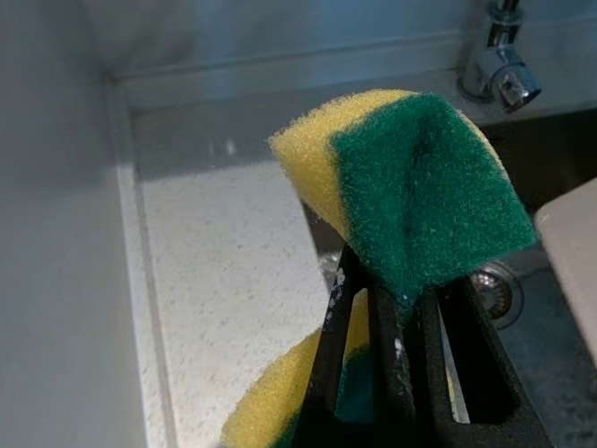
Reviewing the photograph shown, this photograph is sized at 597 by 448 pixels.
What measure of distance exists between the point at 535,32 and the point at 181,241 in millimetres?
416

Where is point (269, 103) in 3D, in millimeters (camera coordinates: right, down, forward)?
(-26, -111, 555)

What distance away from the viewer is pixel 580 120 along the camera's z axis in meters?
0.571

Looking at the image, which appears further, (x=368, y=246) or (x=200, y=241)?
(x=200, y=241)

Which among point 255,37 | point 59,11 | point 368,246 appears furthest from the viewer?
point 255,37

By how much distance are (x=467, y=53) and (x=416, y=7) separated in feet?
0.254

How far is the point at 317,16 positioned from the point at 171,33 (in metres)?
0.126

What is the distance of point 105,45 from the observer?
1.616 feet

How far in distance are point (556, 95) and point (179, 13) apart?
0.374 meters

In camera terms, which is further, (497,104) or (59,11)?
(497,104)

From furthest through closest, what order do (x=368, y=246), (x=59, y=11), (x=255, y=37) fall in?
(x=255, y=37), (x=59, y=11), (x=368, y=246)

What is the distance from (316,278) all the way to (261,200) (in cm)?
8.6

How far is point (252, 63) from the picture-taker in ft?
1.772

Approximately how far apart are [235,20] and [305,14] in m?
0.061

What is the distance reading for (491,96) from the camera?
55.5 centimetres

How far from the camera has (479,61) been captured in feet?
1.790

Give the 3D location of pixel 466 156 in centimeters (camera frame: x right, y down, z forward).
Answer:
(3.1, -1.2, 10.6)

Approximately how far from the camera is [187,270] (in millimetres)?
441

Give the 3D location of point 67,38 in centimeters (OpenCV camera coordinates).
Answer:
(-15.0, -12.1, 40.1)

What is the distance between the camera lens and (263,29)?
1.697 ft

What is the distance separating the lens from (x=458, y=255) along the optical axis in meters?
0.106

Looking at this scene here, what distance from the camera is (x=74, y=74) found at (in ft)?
1.312
